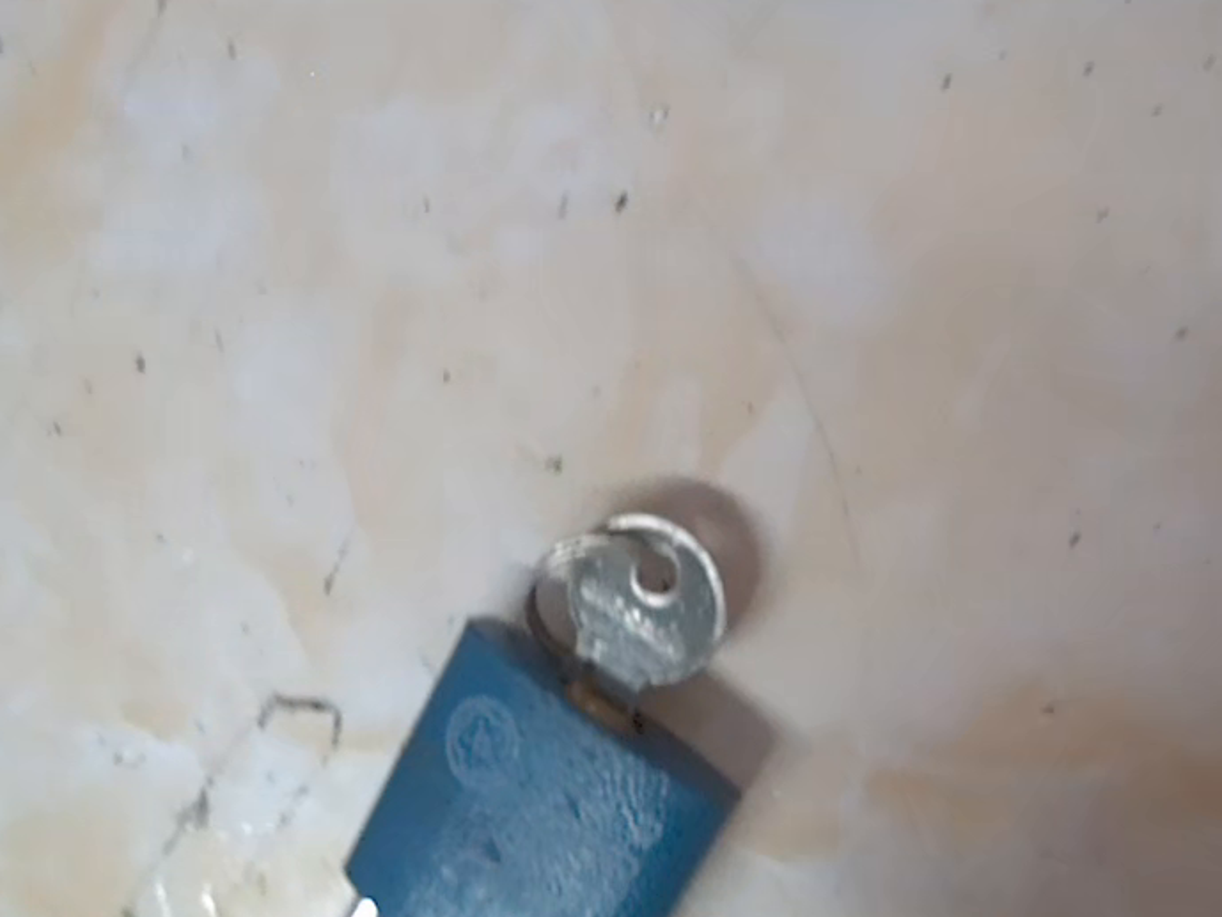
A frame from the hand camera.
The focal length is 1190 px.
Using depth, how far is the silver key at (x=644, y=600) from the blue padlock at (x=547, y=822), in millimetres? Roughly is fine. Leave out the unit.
26
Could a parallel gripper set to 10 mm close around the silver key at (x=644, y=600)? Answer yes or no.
No
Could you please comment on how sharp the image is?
The image is rather soft and slightly blurry, with little fine detail.
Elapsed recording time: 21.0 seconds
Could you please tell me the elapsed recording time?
21.0 seconds
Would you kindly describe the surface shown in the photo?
It is a pale cream and beige mottled surface with small dark specks and marks.
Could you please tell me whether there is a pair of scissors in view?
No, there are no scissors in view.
